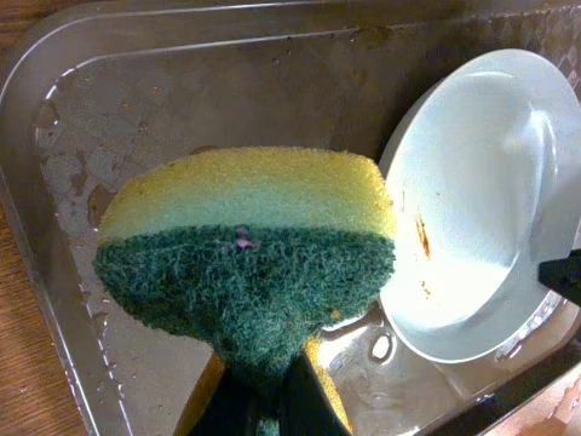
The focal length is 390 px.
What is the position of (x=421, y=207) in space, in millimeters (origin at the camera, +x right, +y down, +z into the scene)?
(77, -6, 236)

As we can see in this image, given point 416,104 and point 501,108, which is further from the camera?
point 501,108

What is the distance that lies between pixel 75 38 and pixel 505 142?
24.9 centimetres

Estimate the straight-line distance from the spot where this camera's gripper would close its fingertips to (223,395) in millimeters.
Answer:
31

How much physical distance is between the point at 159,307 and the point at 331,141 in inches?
5.67

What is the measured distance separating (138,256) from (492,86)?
24.0 centimetres

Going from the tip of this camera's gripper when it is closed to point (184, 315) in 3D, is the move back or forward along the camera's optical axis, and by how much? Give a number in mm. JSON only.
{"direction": "back", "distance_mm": 21}

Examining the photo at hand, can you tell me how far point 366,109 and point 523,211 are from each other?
159mm

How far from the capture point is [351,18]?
189 millimetres

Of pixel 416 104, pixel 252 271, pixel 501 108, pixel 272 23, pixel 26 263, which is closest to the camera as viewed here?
pixel 252 271

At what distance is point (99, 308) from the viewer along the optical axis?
0.532 feet

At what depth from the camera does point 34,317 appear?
153 mm

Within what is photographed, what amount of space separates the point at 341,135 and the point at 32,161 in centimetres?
13.8

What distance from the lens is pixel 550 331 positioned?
34.5 centimetres

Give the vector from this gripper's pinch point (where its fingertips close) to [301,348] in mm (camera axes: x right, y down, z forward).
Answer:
(8, -9, -19)

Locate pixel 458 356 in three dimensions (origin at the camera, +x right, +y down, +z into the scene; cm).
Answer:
(10.9, 9.1, 26.1)

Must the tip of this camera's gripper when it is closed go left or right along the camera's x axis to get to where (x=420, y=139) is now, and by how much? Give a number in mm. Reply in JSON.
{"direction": "right", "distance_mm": 78}

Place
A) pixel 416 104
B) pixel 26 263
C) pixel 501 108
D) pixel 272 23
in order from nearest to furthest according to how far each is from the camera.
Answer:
1. pixel 26 263
2. pixel 272 23
3. pixel 416 104
4. pixel 501 108

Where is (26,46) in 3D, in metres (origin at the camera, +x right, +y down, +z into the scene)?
(-0.084, -0.055, 0.121)

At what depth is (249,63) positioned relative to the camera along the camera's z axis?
0.562ft

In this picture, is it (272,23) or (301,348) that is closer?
(301,348)

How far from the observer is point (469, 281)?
0.896ft

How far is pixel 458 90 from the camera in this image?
227 mm

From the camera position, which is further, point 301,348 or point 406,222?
point 406,222

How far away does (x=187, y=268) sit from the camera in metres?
0.07

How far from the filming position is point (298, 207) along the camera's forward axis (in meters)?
0.07

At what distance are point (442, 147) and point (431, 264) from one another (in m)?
0.07
